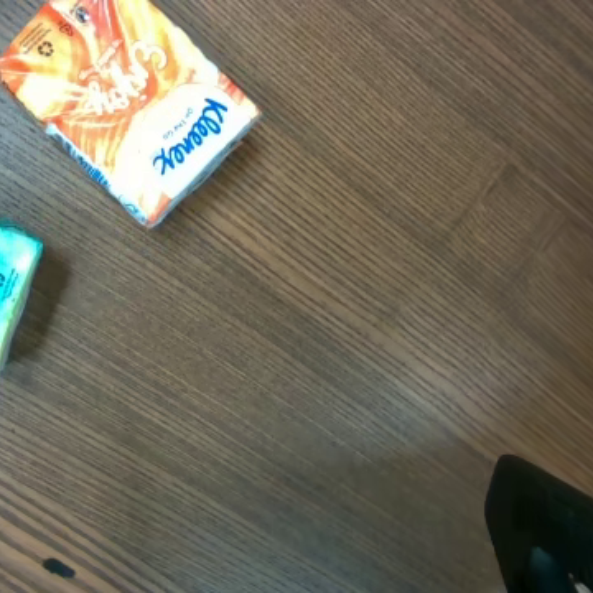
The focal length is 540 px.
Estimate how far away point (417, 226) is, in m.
0.215
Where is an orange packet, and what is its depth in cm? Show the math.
Pixel: (106, 71)
Edge pixels: (67, 149), (184, 33)
Apparent size = √((184 − 67)² + (149 − 33)²) = 165 px
True size ≈ 5.2 cm
Depth = focal length × true size / apparent size = 540 × 5.2 / 165 = 17.0 cm
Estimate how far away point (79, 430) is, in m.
0.205
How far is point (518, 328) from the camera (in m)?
0.227
